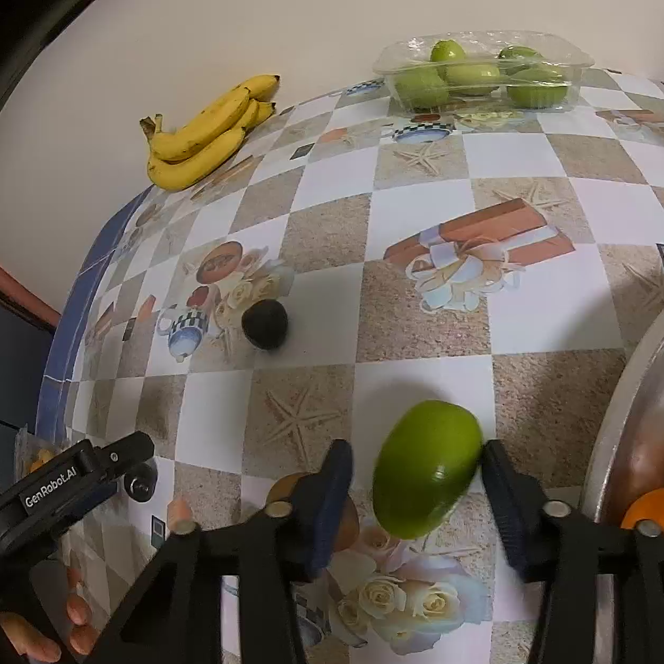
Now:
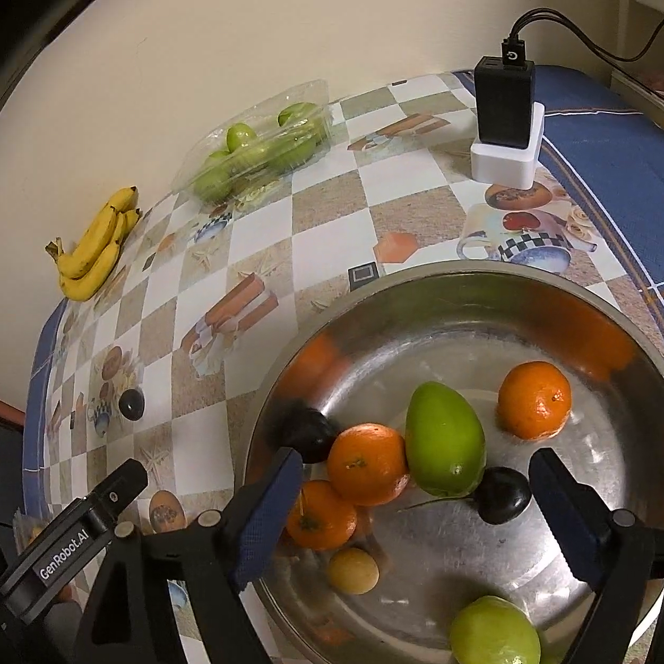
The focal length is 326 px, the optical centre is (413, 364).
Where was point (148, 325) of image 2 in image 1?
[305, 220]
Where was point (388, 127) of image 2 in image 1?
[629, 111]
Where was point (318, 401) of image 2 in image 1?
[660, 388]
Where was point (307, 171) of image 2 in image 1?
[553, 117]
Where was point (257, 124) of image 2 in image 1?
[473, 52]
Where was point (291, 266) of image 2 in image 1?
[581, 211]
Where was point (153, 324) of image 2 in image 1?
[317, 220]
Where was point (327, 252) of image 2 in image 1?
[623, 213]
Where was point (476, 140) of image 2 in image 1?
out of view
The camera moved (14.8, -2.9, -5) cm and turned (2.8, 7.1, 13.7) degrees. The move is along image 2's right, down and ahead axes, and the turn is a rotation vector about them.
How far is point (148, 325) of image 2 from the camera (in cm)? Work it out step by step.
Same point in image 1: (305, 220)
Lens distortion: too large to triangulate
Depth by eye ≈ 24.8 cm
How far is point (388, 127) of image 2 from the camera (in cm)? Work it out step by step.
Same point in image 1: (629, 111)
Lens distortion: too large to triangulate
Depth by eye ≈ 27.3 cm
